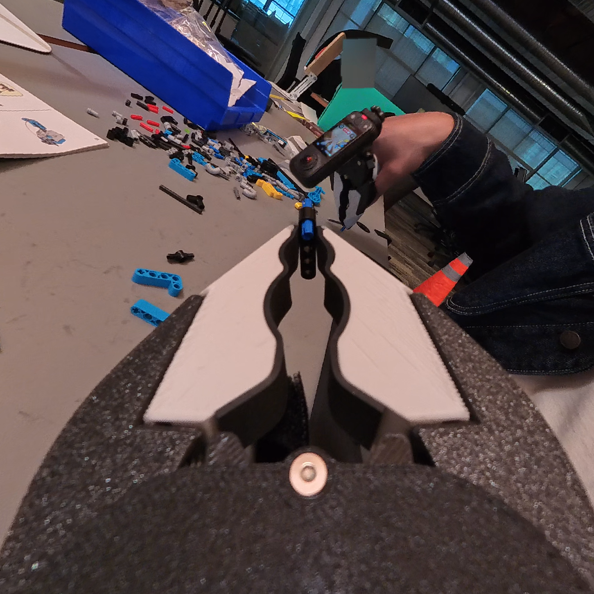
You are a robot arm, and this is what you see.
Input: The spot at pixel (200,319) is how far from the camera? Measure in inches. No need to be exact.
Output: Approximately 3 in.
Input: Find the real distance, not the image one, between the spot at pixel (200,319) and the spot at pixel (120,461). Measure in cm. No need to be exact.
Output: I get 3 cm.
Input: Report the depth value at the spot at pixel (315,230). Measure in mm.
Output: The depth is 132 mm.
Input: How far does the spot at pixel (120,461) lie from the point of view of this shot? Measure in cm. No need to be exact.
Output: It's 6 cm away.
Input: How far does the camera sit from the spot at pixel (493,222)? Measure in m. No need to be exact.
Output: Depth: 0.40 m.
